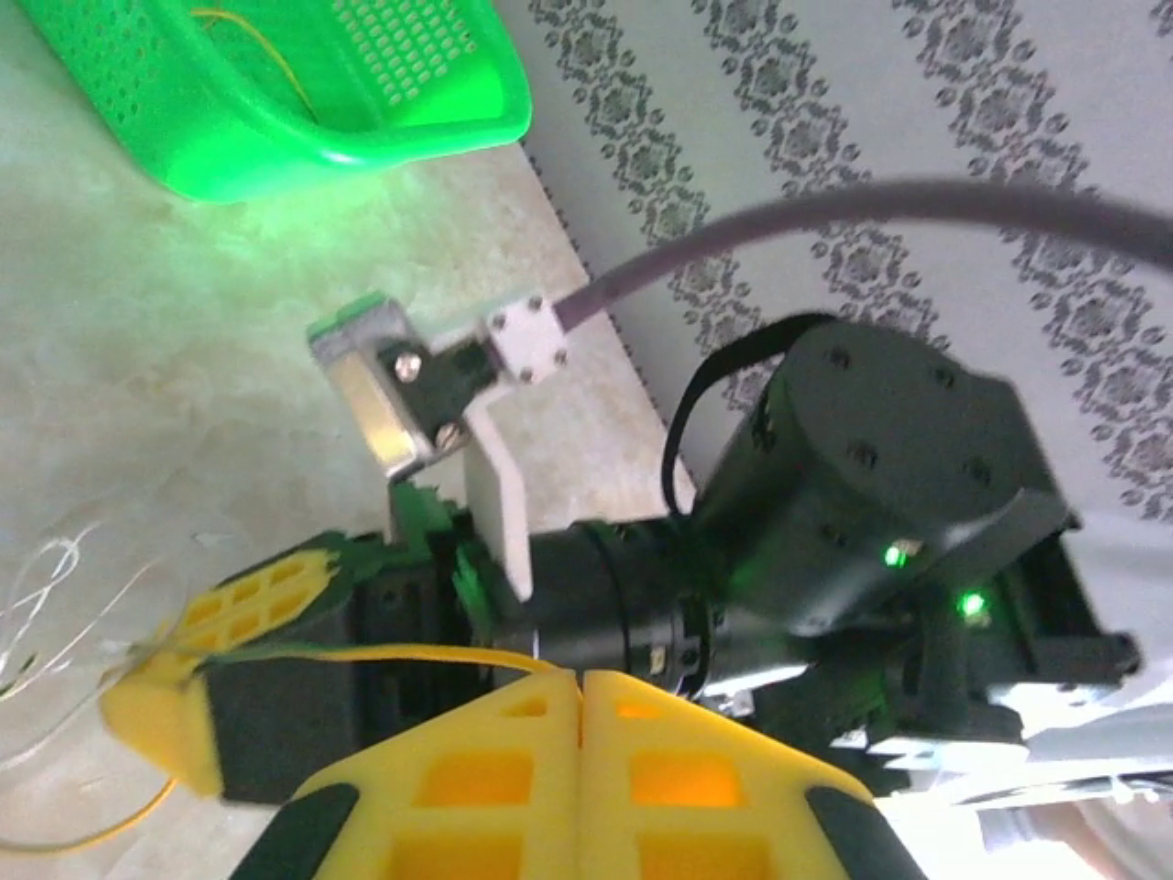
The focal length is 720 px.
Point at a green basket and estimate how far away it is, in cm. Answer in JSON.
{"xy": [239, 99], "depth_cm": 25.2}
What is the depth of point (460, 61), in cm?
45.3
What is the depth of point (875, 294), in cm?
62.7
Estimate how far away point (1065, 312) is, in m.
0.569
